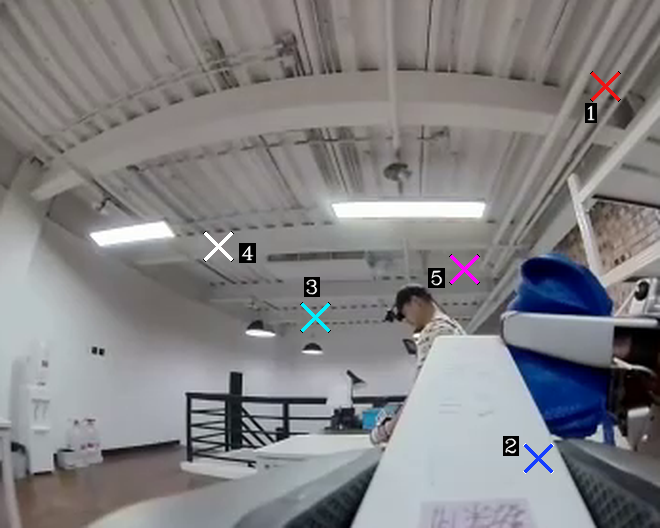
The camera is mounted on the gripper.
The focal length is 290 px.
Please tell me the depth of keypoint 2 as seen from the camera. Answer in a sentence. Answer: Relative to the camera, keypoint 2 sits at a depth of 0.2 ft.
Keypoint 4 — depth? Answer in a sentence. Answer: Along the camera's viewing axis, keypoint 4 is 11.8 ft out.
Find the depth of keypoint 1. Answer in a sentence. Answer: Along the camera's viewing axis, keypoint 1 is 3.3 ft out.
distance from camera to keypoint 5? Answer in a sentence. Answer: Keypoint 5 appears at a camera distance of 11.8 ft.
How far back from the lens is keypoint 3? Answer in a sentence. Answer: The z-distance from the camera to keypoint 3 is 14.9 ft.
